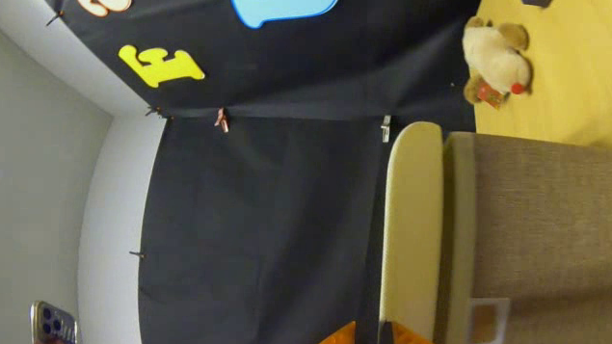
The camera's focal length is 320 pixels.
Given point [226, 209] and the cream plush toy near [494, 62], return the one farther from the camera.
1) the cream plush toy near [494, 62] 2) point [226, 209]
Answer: 2
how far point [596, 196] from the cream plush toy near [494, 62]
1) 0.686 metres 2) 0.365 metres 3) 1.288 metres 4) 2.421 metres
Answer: 2
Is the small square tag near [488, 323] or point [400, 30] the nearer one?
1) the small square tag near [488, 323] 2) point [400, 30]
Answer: 1
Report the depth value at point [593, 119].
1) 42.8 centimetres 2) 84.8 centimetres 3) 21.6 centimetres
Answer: 3
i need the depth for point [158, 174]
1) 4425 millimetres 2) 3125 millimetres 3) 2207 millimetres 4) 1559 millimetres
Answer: 4
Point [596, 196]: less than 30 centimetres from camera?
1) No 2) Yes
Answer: 2
